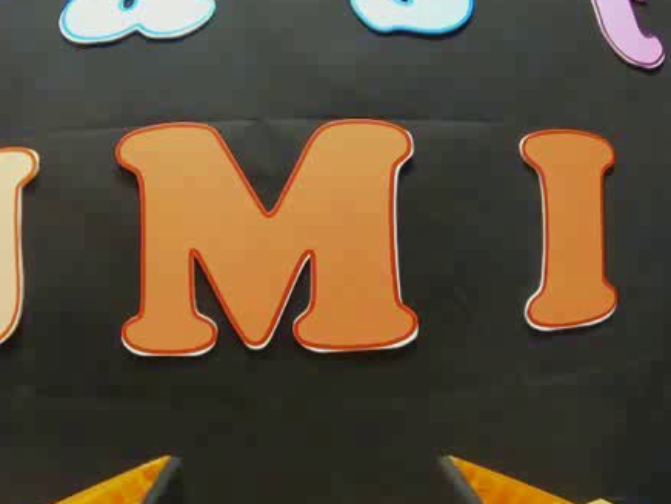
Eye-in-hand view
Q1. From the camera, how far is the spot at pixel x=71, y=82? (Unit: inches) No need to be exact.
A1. 28 in

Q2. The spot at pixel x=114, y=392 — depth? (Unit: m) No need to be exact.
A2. 0.73 m

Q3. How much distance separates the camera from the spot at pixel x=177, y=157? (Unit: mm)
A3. 736 mm

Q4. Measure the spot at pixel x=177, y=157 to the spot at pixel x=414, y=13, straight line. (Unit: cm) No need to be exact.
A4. 52 cm

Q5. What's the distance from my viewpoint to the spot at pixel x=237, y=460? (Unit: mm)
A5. 755 mm

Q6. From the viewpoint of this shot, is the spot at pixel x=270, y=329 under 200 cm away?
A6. yes

